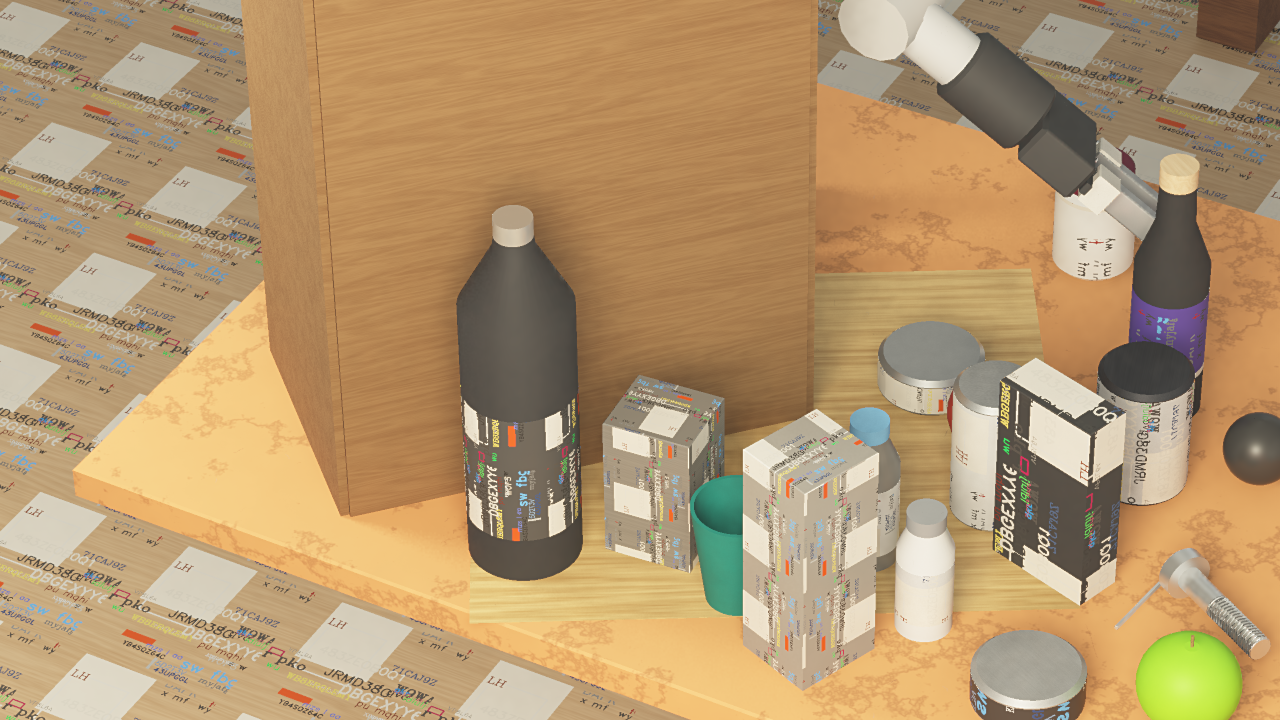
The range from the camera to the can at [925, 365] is 3.57m.
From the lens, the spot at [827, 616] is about 3.30m away.
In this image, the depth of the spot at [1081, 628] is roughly 3.38m.
